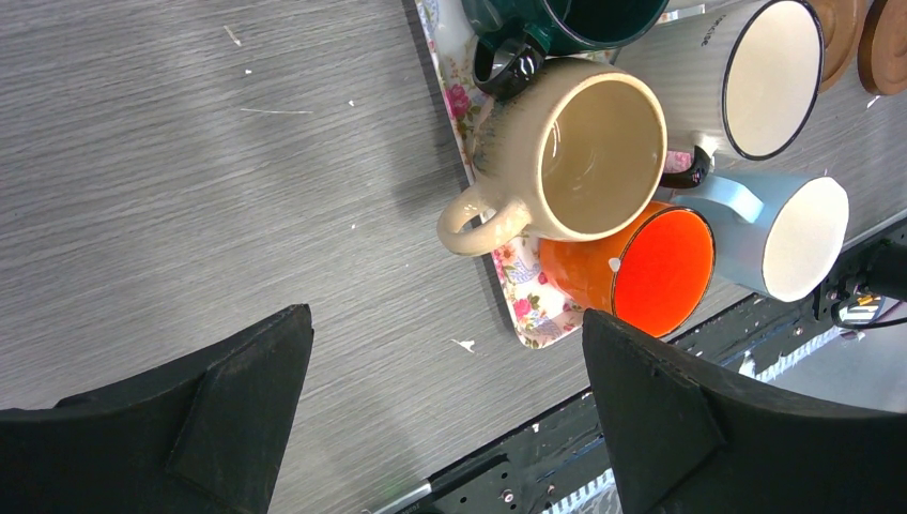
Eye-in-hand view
Input: How wide is the beige mug at 568,141 from the gripper's point of view? No need to be exact.
Output: 0.11 metres
Input: Who is nearer to the camera, the tray at 546,315 or the beige mug at 568,141?
Output: the beige mug
Input: depth from camera for the white dark-rimmed mug at 728,63
No need to be exact.
Output: 0.24 metres
Input: If I drew a straight line from the beige mug at 568,141 to the light blue mug at 775,214, how long would it be? No need to be exact.
Output: 0.13 metres
Input: What's the distance to the light blue mug at 775,214 from the camera position? No need to be exact.
Output: 0.28 metres
